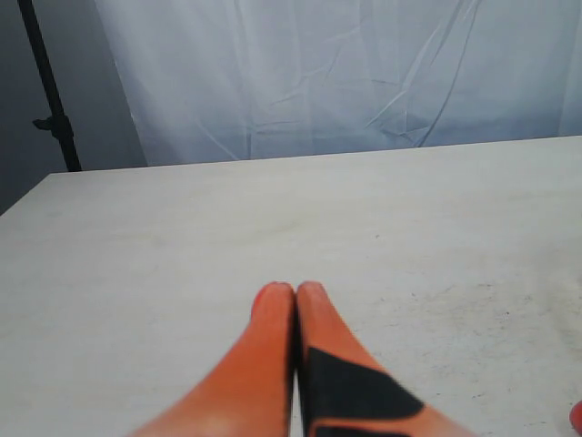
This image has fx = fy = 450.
depth of the spot at 403,339: 0.346 metres
measured depth of the spot at 410,236: 0.462 metres
farther target (the spot at 442,405, the spot at 96,309): The spot at 96,309
deeper of the spot at 527,362 and the spot at 546,291: The spot at 546,291
direct distance the spot at 442,405–the spot at 96,309: 0.294 metres
camera-to-spot at 359,190 distance: 0.553 metres
